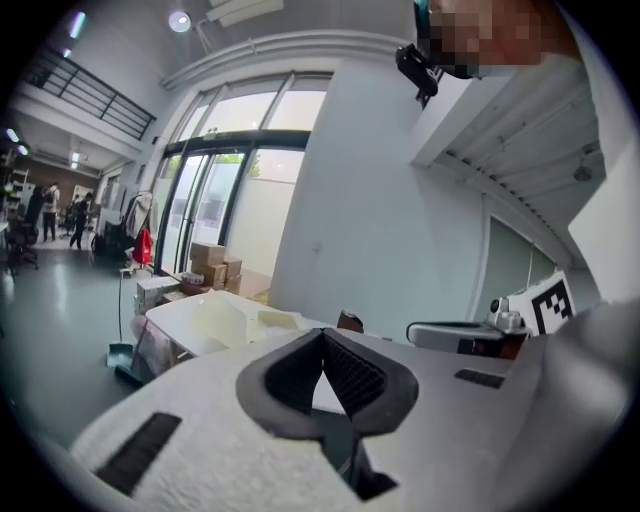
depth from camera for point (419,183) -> 4.5 ft
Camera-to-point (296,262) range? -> 4.8 ft
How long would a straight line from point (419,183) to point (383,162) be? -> 1.5 ft
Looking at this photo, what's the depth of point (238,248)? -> 6.1 ft
